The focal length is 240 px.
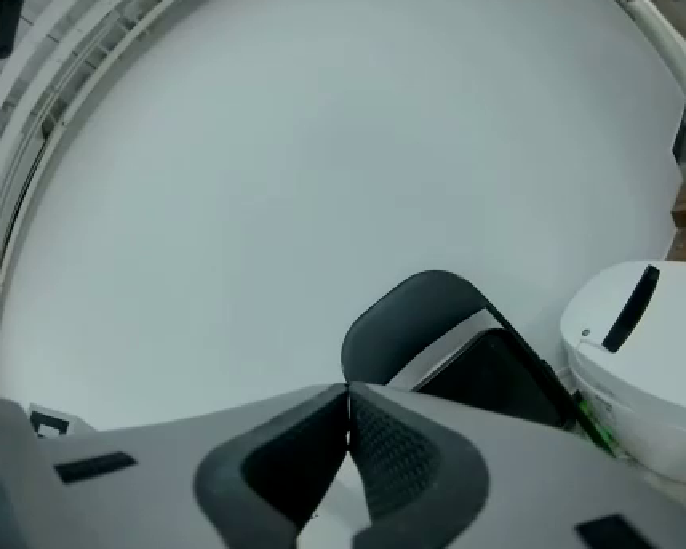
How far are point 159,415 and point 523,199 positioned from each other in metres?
1.717

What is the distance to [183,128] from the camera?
770 millimetres

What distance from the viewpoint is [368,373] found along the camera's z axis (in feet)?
2.321

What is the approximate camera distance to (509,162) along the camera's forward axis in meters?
0.709

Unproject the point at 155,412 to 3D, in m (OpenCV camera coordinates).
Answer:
(-0.835, 0.624, 0.844)

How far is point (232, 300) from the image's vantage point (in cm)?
78.7

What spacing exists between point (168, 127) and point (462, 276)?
1269 mm

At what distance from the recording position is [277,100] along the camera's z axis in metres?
0.745

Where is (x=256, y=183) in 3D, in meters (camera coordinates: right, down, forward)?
(-0.294, -0.309, 0.764)

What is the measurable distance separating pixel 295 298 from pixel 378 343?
11.77 inches

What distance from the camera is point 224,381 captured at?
80.8cm

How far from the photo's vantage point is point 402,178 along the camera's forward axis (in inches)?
29.01

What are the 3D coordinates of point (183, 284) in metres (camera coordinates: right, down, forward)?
(-0.589, 0.039, 0.798)

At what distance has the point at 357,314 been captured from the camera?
763 mm

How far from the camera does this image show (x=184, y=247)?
79.0 cm

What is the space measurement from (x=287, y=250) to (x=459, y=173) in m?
0.630

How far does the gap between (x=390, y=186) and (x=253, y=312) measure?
618 mm

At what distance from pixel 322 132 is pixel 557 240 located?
932 mm
